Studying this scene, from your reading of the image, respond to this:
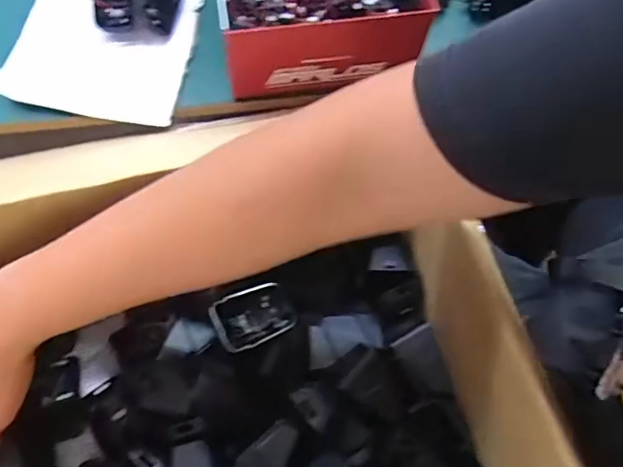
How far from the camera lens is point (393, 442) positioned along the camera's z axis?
1.387 feet

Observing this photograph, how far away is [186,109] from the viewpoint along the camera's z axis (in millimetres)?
489

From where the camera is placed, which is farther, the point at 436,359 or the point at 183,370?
the point at 436,359

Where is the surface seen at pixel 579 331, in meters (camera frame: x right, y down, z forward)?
(0.243, 0.089, 0.481)

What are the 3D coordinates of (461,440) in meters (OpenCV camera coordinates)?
(0.123, 0.171, 0.433)

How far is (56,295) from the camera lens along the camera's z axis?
31.9 centimetres

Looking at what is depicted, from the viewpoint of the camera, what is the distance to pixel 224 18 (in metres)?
0.420

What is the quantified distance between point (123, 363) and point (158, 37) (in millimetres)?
323

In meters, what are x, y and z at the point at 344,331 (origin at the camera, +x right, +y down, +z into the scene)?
(0.028, 0.087, 0.458)

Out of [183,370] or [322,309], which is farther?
[322,309]

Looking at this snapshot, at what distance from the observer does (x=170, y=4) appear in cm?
51.6

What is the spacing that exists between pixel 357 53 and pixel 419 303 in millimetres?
235

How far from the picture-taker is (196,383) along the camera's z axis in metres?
0.401

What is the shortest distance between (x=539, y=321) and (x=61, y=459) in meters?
0.463

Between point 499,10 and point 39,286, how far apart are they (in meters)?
0.509

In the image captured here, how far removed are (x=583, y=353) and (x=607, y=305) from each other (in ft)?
0.168

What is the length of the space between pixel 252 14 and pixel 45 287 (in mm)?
319

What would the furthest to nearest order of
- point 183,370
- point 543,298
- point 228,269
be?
point 543,298 > point 183,370 > point 228,269

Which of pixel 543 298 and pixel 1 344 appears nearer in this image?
pixel 1 344

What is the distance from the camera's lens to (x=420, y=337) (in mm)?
464

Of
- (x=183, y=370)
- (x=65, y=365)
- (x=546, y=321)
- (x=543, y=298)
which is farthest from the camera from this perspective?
(x=543, y=298)

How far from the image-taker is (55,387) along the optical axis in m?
0.447

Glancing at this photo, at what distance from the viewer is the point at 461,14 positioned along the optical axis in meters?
0.541
